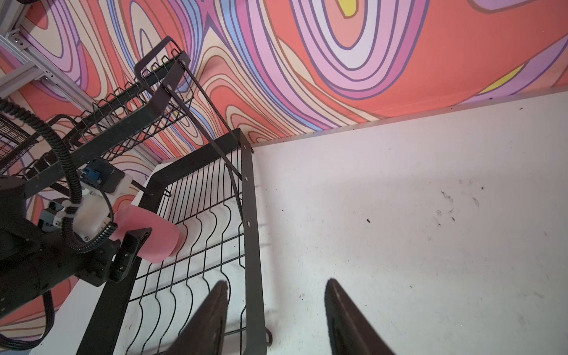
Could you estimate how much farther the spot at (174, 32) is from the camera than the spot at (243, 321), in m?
Around 0.140 m, I think.
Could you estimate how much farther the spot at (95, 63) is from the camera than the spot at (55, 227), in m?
Around 0.260 m, I think.
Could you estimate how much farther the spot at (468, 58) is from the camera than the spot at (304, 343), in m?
Around 0.065 m, I think.
